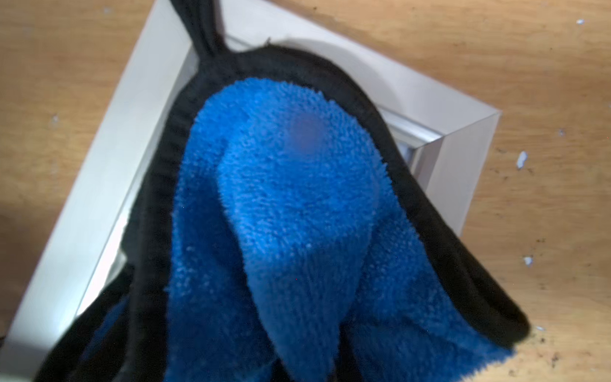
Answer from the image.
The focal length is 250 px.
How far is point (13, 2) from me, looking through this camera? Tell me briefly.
Approximately 11.4 centimetres.
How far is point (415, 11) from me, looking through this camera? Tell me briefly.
Approximately 12.4 centimetres.
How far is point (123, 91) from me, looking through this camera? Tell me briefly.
Approximately 10.0 centimetres.
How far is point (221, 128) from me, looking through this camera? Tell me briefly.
Approximately 7.5 centimetres.
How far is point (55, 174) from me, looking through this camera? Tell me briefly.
Approximately 10.9 centimetres.
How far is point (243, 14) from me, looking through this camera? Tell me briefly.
Approximately 9.8 centimetres.
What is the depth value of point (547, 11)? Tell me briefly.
12.8 centimetres from the camera.
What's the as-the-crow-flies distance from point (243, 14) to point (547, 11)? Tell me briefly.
roughly 15.2 centimetres
